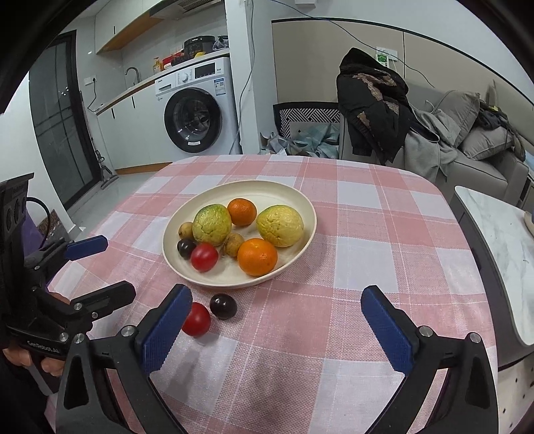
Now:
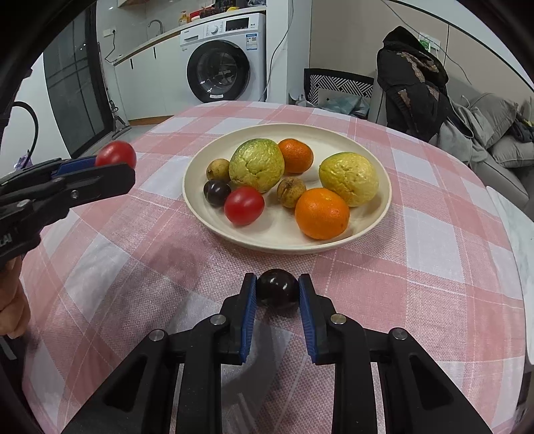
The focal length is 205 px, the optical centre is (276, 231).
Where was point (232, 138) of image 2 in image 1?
[199, 199]
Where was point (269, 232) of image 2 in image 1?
[223, 274]
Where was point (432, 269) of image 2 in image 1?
[360, 286]
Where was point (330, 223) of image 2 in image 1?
[259, 264]
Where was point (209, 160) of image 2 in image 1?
[180, 222]
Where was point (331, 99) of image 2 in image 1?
[302, 131]
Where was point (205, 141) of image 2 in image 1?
[179, 201]
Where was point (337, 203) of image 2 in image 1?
[264, 249]
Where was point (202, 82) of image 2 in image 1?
[180, 131]
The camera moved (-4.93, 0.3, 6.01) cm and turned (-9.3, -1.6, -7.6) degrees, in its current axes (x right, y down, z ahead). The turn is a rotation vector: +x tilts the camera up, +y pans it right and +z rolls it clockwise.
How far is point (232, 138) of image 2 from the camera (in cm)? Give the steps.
Same point in image 1: (199, 199)
Lens distortion: too large to triangulate
Depth ≈ 22.6 cm
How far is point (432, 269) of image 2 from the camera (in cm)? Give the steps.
Same point in image 1: (360, 286)
Lens distortion: too large to triangulate
Depth ≈ 13.7 cm
